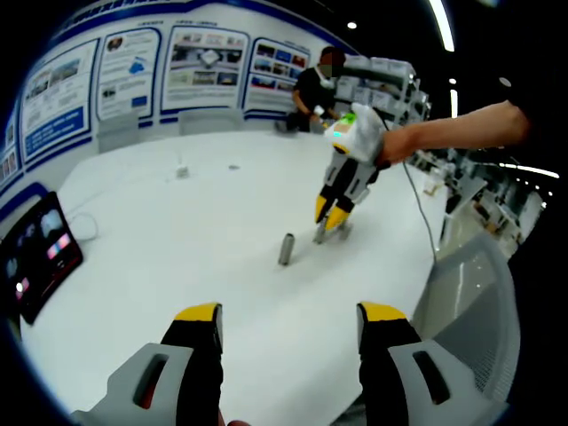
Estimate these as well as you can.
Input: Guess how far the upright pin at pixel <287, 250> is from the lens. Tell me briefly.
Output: Approximately 266 millimeters.
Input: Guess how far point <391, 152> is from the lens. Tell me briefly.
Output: Approximately 250 millimeters.
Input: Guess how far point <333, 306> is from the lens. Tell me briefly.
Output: Approximately 237 millimeters.
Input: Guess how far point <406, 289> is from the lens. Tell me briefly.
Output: Approximately 272 millimeters.
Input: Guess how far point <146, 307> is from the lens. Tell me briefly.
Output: Approximately 173 millimeters.
